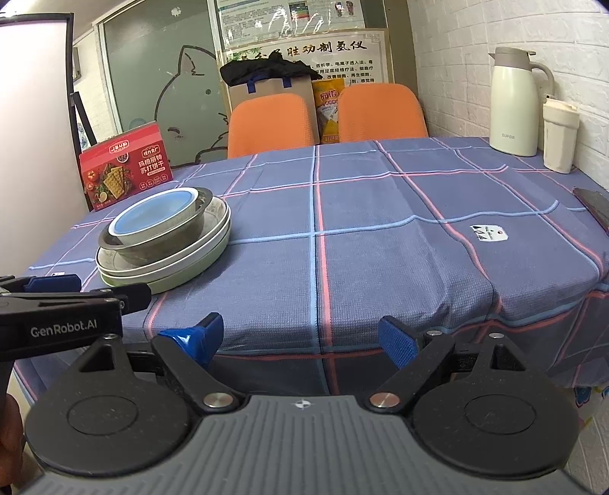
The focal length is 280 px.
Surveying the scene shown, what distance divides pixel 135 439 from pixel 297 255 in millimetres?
248

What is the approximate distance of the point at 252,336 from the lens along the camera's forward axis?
20.9 cm

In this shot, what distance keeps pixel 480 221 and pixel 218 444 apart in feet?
1.092

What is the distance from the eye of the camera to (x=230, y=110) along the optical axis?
1.451 metres

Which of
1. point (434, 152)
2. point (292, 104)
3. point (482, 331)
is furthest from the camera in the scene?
point (292, 104)

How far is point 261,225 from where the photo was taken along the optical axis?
35.3cm

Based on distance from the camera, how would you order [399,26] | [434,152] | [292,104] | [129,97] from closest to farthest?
[434,152]
[292,104]
[399,26]
[129,97]

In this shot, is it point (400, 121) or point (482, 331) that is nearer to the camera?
point (482, 331)

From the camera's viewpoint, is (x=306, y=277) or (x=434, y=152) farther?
(x=434, y=152)

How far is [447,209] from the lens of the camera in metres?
0.321

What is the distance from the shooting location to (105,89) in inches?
54.18

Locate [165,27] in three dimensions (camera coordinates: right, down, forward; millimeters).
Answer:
(-844, -1347, 1179)

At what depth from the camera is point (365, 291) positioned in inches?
8.82

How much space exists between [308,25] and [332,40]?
0.158 m

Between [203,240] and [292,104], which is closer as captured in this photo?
[203,240]

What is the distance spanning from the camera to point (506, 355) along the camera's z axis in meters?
0.072

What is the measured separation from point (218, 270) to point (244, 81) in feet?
4.168

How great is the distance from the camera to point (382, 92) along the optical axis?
3.298 feet

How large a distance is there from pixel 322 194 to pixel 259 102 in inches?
33.14

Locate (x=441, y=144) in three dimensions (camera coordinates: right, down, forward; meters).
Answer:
(0.326, -0.247, 0.587)

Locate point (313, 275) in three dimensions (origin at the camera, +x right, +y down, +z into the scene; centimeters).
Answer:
(0.8, 2.4, 25.2)

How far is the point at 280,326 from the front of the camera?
0.682 feet

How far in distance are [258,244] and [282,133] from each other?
0.859 metres
